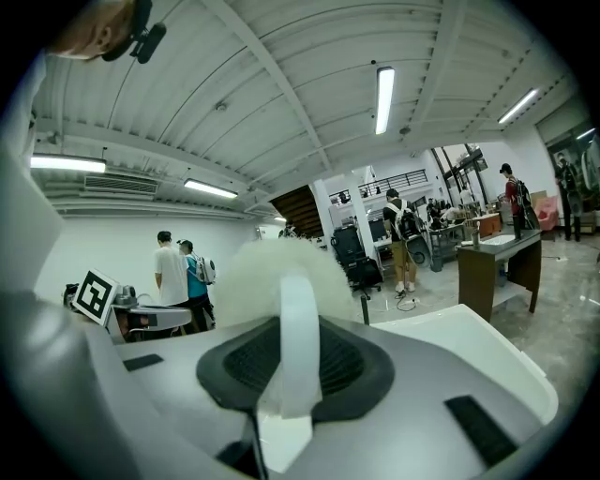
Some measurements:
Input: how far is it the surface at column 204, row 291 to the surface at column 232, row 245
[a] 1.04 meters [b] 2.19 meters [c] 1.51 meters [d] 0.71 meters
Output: b
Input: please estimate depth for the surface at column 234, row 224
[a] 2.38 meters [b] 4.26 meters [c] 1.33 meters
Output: b
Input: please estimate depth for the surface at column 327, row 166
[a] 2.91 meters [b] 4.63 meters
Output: a
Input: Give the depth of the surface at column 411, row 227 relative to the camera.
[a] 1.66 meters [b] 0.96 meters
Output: a
